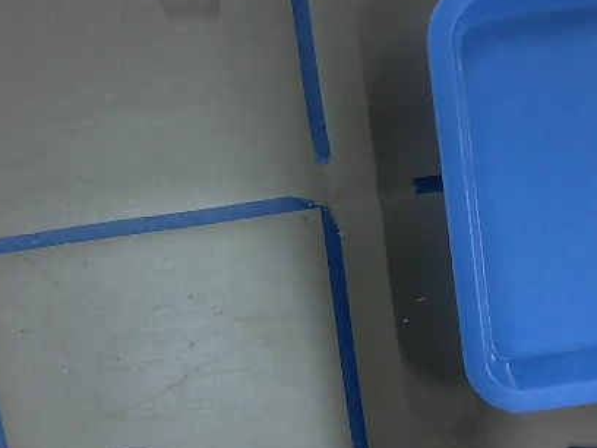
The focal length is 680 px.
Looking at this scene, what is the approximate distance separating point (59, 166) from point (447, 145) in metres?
0.241

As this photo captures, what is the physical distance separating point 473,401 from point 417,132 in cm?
18.5

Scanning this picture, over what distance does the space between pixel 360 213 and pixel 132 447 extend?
223mm

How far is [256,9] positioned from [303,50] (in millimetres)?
38

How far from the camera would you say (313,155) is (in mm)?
428

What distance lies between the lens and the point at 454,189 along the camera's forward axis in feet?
1.308

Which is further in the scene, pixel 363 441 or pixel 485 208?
pixel 363 441

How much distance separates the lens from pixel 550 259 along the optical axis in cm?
43.7

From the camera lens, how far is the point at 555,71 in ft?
1.359

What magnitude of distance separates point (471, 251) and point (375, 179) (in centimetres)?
7.5

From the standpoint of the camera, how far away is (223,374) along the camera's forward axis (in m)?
0.455

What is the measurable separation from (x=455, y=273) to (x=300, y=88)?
0.148 m

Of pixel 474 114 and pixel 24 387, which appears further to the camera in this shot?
pixel 24 387

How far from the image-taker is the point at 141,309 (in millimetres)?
447

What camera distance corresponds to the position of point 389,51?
1.363 feet

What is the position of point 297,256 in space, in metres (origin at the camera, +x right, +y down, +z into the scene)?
(0.000, 0.021, 0.440)

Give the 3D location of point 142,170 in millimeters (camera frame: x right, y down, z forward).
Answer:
(-99, -34, 431)

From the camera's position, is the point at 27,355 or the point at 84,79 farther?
the point at 27,355

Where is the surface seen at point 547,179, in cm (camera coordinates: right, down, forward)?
(15.9, -2.8, 42.7)

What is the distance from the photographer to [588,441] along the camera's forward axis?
0.461 m

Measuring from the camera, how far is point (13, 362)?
0.455 m
